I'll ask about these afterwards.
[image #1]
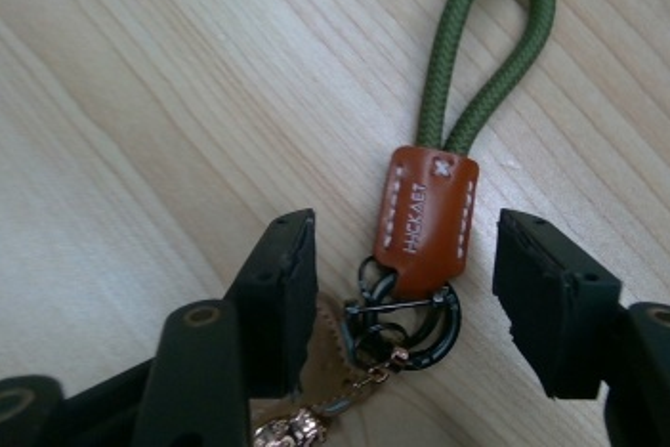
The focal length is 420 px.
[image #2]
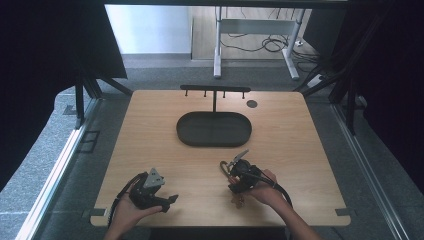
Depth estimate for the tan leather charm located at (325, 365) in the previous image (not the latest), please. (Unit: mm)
About 114 millimeters from the camera.

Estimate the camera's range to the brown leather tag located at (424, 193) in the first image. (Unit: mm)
Maybe 109 millimeters.

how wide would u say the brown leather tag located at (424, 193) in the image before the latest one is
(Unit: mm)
It measures about 25 millimeters.

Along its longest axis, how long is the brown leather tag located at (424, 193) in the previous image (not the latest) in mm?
About 40 millimeters.

